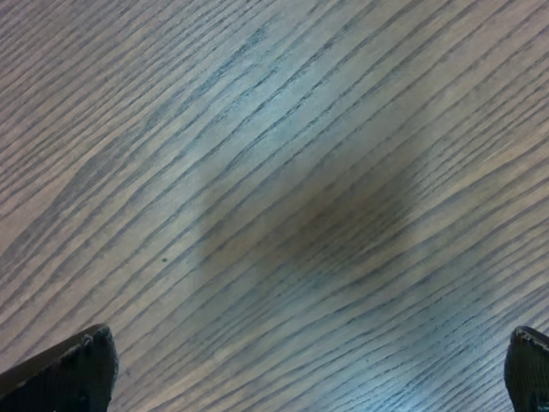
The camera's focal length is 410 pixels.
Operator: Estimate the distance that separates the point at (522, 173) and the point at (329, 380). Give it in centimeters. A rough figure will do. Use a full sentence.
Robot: From the point at (522, 173) to the point at (329, 380) it is 15 centimeters.
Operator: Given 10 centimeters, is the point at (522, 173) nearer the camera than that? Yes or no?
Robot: No
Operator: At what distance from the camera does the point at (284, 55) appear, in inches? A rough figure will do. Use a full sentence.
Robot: The estimated depth of the point at (284, 55) from the camera is 8 inches.
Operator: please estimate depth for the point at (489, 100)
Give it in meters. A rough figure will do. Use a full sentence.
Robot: Along the camera's viewing axis, the point at (489, 100) is 0.19 meters out.
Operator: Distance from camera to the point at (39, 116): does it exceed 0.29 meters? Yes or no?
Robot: No
